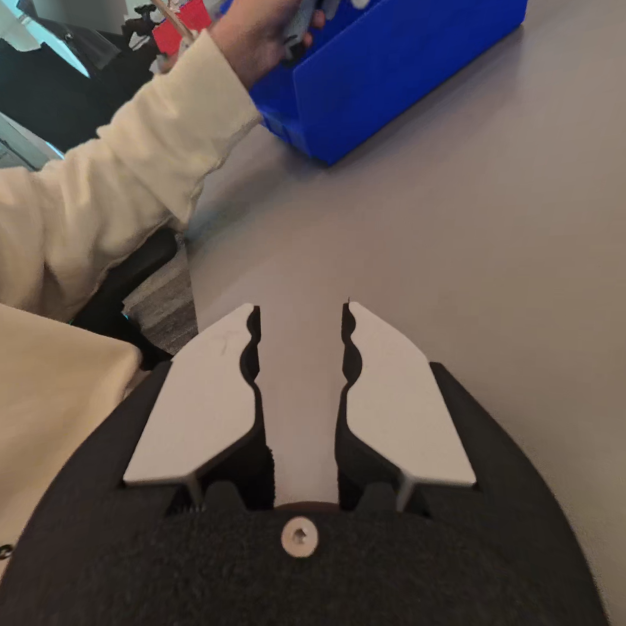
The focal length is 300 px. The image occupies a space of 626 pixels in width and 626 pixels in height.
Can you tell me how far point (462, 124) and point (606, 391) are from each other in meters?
0.27

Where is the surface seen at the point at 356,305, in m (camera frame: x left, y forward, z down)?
(-0.017, 0.123, -0.003)

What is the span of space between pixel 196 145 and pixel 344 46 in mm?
176

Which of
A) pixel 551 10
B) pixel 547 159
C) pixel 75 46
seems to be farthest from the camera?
pixel 75 46

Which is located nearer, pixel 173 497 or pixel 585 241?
pixel 173 497

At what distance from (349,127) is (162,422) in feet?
1.23

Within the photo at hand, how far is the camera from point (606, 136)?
22.9cm

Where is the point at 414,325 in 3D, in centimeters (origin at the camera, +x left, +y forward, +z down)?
(-6.8, 20.5, 0.9)

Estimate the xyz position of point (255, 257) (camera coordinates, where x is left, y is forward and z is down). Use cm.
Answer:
(6.4, 32.9, -6.0)

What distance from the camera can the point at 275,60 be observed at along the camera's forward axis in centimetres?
35.3

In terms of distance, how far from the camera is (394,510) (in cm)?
5.4

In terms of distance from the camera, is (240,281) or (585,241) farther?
(240,281)

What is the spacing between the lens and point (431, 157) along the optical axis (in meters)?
0.30

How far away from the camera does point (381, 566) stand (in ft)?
0.14

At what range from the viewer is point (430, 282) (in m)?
0.22

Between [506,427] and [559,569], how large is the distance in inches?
4.67

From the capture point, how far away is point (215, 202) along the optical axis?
0.45 m

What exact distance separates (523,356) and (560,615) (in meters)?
0.15

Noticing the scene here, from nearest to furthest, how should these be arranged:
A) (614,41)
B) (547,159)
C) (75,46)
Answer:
(547,159)
(614,41)
(75,46)

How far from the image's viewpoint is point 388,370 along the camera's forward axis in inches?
3.53

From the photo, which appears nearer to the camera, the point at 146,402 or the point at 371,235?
the point at 146,402

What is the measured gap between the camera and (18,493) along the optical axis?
0.20 meters

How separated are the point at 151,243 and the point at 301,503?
372 millimetres
